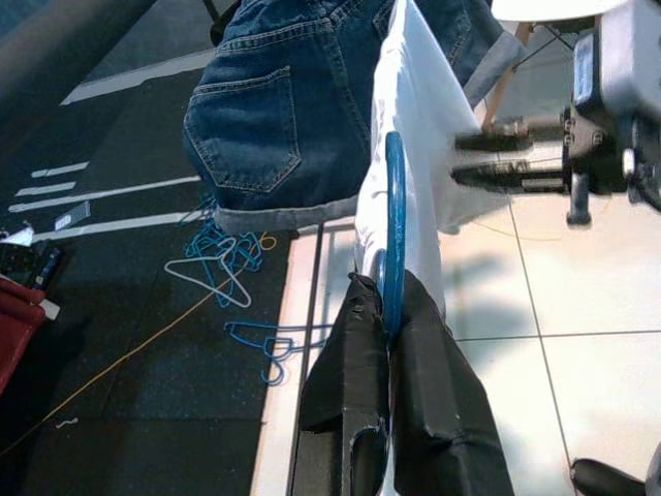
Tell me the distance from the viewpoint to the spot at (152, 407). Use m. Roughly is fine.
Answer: The spot at (152, 407) sits about 1.06 metres away.
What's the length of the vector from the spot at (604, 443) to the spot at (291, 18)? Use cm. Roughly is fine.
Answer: 94 centimetres or so.
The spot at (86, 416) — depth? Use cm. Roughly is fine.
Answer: That's 109 centimetres.
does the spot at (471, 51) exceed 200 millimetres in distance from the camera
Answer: Yep
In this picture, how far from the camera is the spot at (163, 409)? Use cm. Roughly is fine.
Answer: Around 105 centimetres.
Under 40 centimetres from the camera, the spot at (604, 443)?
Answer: Nope
